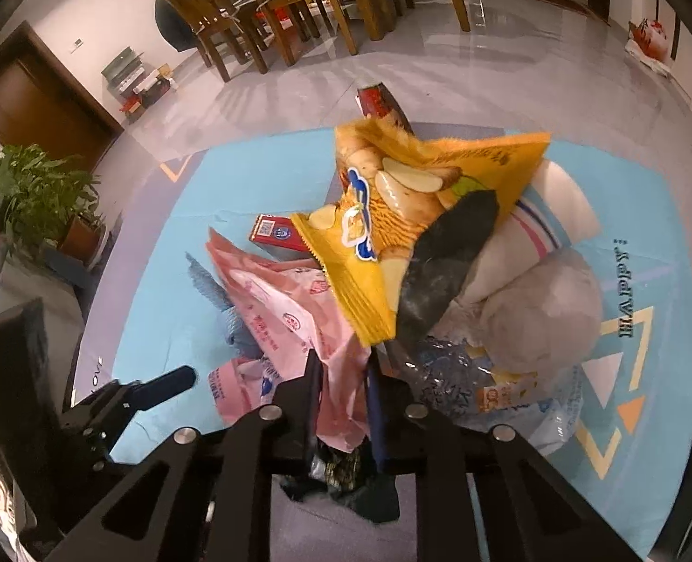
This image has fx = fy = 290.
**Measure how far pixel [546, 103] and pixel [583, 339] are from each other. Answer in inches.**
38.6 inches

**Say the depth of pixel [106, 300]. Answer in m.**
0.341 meters

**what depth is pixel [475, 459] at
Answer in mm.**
60 millimeters

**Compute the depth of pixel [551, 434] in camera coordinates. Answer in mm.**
132 millimeters

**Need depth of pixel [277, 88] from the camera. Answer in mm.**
1078 millimeters

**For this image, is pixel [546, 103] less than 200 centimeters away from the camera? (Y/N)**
Y

